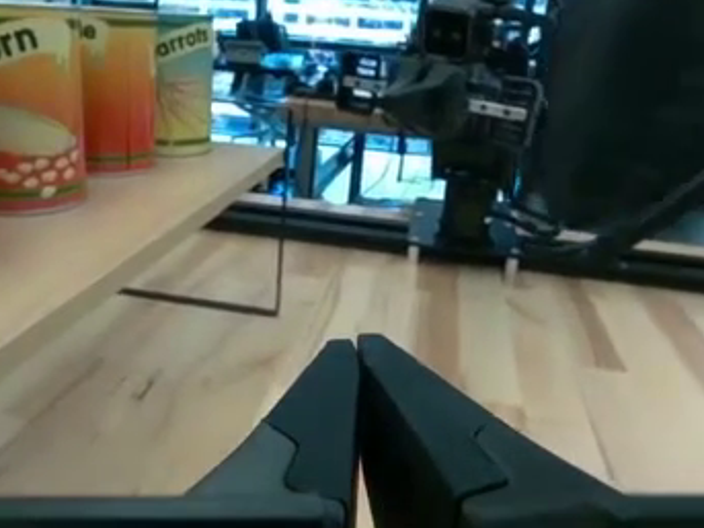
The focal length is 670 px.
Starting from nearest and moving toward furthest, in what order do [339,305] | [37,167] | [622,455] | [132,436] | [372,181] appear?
1. [37,167]
2. [132,436]
3. [622,455]
4. [339,305]
5. [372,181]

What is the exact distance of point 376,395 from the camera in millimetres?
88

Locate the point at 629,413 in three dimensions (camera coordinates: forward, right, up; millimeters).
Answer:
(491, 194, -106)

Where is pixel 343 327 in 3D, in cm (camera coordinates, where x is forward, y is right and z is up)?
(57.2, -0.9, -5.4)

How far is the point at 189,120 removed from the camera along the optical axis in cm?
46.3

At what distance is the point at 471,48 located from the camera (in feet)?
1.925

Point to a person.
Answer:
(676, 40)

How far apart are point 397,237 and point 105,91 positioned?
0.443 meters

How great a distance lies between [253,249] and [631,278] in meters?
0.411

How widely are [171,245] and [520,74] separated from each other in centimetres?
38.7

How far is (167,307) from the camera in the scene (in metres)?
0.575

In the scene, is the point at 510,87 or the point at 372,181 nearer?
the point at 510,87

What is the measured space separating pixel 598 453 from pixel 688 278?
375mm

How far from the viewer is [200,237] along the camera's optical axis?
755 millimetres

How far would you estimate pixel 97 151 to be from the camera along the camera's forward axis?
38.9 centimetres

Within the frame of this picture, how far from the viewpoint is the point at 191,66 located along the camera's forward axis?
0.451 m

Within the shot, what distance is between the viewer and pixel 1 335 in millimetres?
195

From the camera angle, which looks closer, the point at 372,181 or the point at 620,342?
the point at 620,342
